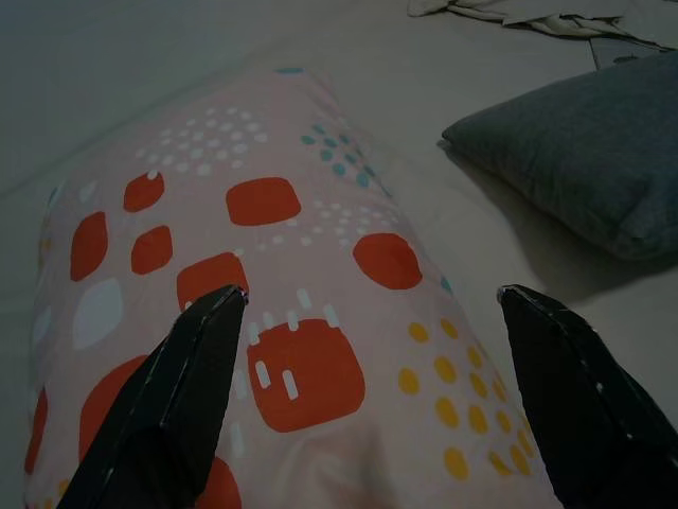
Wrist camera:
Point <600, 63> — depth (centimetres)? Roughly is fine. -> 68
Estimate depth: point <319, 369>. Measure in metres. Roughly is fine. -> 0.26
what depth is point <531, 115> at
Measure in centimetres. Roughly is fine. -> 42
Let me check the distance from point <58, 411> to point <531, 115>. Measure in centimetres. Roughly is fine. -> 46
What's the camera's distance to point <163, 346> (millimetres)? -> 81
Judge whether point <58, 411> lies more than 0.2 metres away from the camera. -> Yep
